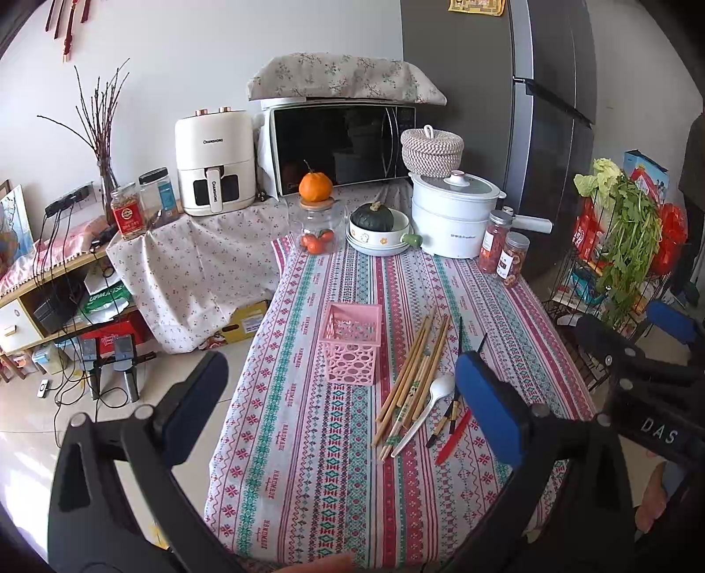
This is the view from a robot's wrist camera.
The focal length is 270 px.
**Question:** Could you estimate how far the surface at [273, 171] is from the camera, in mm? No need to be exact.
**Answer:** 665 mm or so.

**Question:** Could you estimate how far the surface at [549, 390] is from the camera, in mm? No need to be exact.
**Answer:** 311 mm or so.

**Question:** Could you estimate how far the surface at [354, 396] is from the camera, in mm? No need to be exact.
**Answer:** 361 mm or so.

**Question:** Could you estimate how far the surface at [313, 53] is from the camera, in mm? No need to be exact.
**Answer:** 504 mm or so.

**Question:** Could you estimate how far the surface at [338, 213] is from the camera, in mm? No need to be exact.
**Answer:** 675 mm or so.

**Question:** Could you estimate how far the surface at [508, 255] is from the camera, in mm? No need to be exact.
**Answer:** 507 mm or so.

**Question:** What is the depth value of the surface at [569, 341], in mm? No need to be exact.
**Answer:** About 513 mm from the camera.

